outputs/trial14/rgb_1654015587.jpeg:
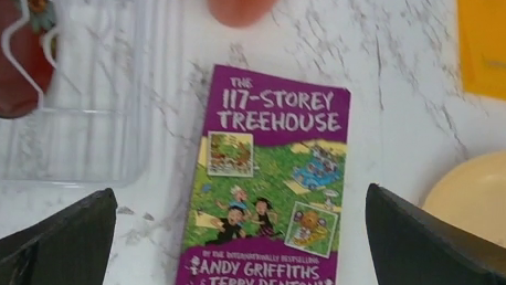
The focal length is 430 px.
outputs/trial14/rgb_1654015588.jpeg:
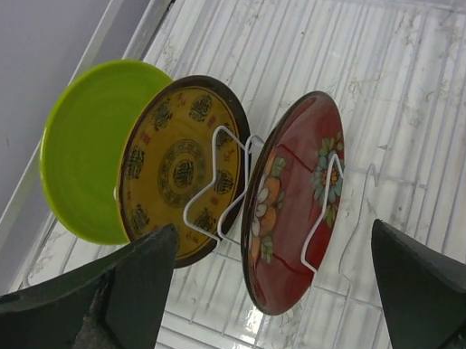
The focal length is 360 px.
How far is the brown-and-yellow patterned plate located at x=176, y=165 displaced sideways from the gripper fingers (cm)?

Looks like 7.5 centimeters to the left.

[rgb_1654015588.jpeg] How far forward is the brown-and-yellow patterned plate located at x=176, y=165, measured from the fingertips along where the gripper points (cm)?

10.8 centimeters along the approach axis.

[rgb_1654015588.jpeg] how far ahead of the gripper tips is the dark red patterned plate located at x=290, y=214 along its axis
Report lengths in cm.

Around 6.2 centimeters forward.

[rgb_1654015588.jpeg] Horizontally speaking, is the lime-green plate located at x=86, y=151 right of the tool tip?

No

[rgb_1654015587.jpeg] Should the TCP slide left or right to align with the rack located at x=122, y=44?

The answer is left.

